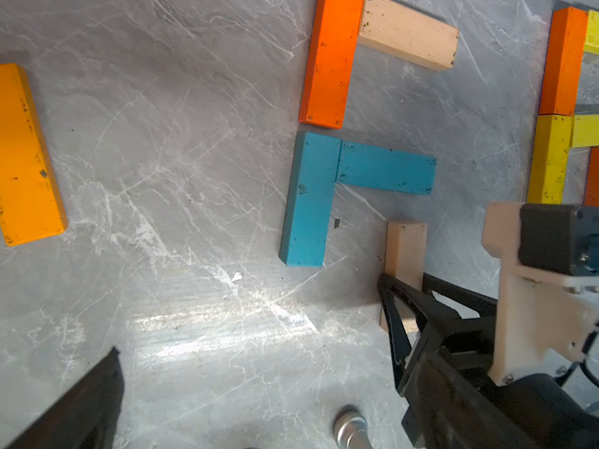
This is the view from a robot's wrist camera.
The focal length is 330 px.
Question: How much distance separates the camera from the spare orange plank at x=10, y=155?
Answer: 17.0 cm

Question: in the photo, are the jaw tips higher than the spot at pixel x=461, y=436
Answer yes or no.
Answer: yes

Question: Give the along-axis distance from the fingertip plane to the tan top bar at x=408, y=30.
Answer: 20.1 cm

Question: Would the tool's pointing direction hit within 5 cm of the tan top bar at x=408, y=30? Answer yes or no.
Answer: no

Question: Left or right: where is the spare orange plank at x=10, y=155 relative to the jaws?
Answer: left

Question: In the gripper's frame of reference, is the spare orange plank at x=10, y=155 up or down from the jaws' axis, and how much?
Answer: 2.6 cm up

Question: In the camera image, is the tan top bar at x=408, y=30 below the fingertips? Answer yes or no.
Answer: no

